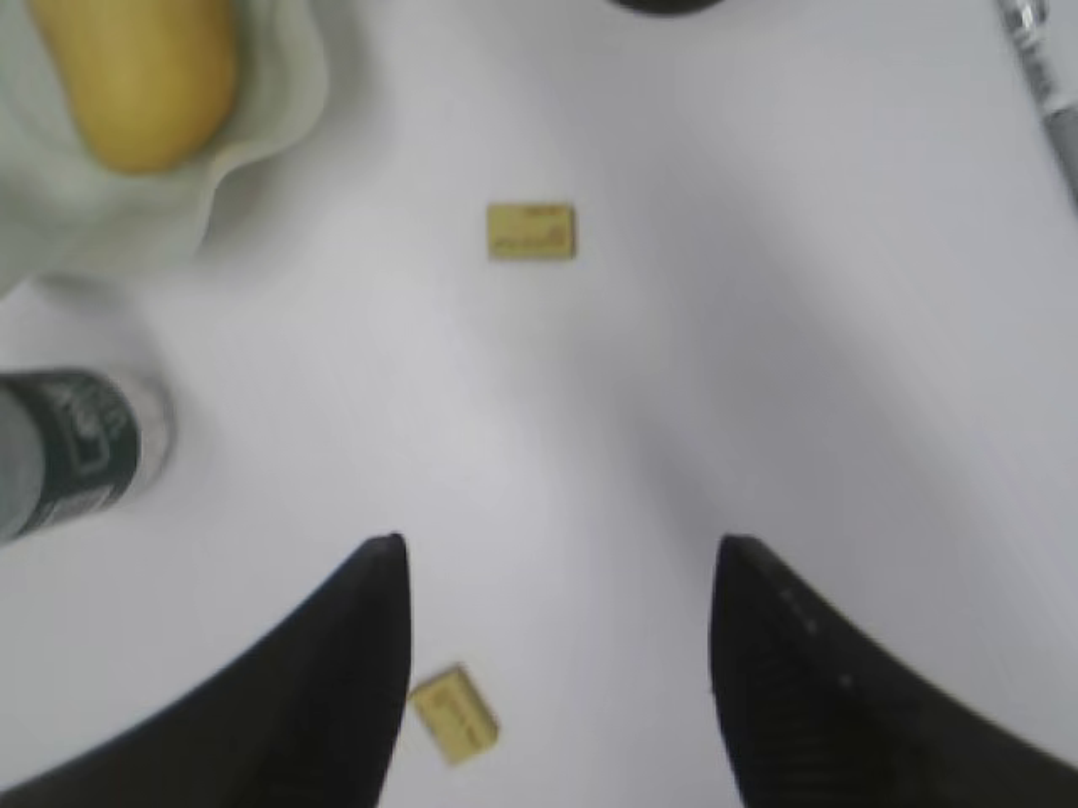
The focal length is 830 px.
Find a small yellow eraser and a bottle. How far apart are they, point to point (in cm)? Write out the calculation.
Small yellow eraser: at (462, 724), depth ≈ 32.1 cm
Bottle: at (88, 436), depth ≈ 27.8 cm
Difference in the image plane ≈ 16.6 cm
Depth difference = 32.1 - 27.8 = 4.3 cm
Distance = √(difference in the image plane² + depth difference²) = √(16.6² + 4.3²) = 17.1 cm
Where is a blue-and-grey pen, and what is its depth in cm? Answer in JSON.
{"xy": [1065, 127], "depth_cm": 30.4}
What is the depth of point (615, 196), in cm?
31.7
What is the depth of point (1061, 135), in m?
0.305
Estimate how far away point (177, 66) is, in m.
0.283
